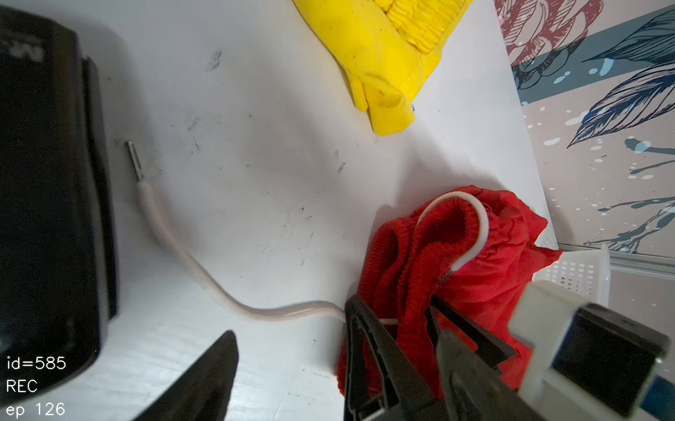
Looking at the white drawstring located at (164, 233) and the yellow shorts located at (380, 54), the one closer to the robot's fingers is the white drawstring.
